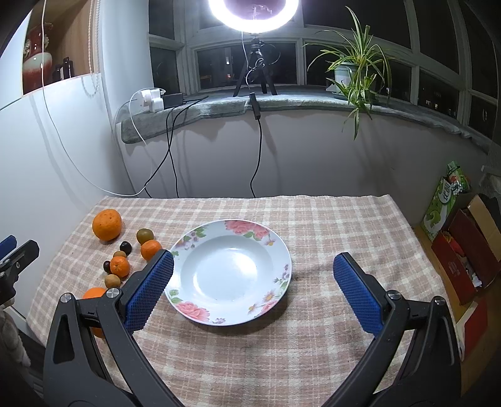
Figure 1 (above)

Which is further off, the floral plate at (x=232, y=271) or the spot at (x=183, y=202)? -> The spot at (x=183, y=202)
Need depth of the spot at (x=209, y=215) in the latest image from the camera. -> 38.5cm
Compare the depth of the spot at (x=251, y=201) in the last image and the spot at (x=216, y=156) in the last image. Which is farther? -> The spot at (x=216, y=156) in the last image
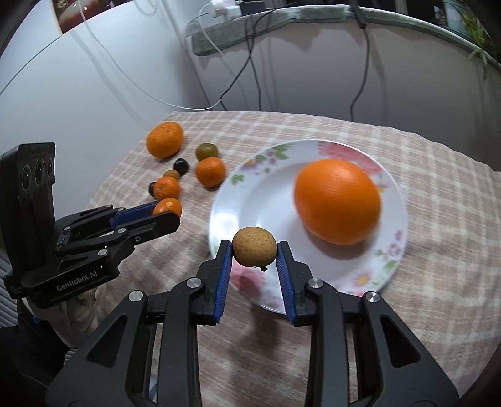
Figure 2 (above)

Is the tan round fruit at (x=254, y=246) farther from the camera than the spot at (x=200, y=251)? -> No
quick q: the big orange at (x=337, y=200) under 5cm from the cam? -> No
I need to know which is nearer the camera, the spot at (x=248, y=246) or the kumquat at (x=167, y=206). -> The spot at (x=248, y=246)
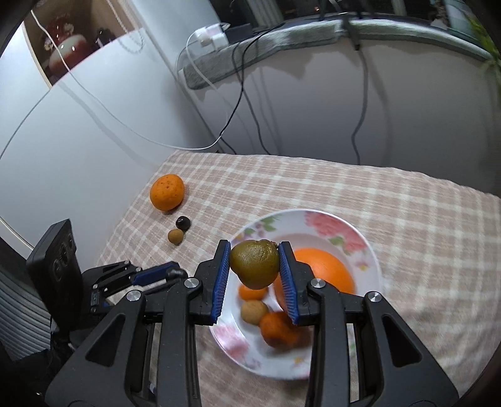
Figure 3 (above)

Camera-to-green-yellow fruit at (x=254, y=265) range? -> 11.2cm
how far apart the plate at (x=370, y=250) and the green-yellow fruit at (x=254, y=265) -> 11.5cm
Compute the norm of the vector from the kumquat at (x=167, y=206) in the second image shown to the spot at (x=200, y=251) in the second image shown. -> 6.5cm
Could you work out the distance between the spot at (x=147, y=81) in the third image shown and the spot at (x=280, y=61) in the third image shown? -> 35.7cm
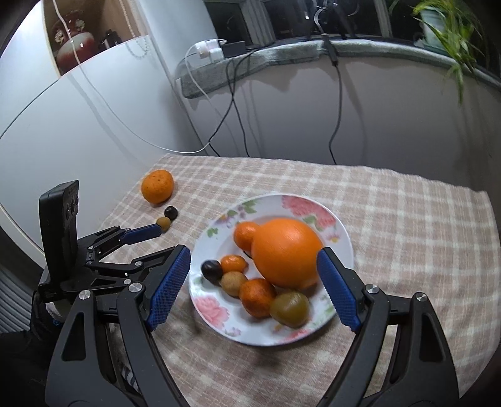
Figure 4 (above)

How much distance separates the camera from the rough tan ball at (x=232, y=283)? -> 18.2cm
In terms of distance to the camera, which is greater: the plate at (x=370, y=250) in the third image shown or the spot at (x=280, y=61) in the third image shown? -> The spot at (x=280, y=61) in the third image shown
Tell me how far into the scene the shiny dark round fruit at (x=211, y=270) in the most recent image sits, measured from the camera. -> 19.0cm
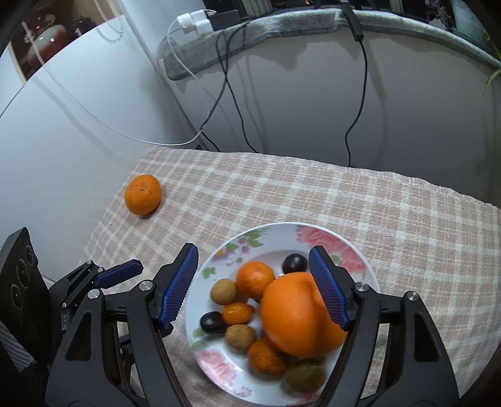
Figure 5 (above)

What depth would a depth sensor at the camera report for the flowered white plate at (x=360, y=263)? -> 13.9cm
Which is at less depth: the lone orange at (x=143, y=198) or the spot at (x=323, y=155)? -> The lone orange at (x=143, y=198)
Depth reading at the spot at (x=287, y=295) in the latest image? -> 11.8cm
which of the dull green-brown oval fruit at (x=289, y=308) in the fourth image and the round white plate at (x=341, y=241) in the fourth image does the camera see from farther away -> The round white plate
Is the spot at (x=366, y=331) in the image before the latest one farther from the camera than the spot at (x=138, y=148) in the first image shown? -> No
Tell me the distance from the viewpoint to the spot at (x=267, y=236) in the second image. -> 11.6cm
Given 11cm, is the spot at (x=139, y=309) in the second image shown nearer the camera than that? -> Yes
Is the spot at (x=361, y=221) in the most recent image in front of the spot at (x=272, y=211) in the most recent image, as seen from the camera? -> Yes
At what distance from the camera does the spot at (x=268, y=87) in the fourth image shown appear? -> 40.0cm
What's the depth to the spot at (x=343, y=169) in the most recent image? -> 23.9cm
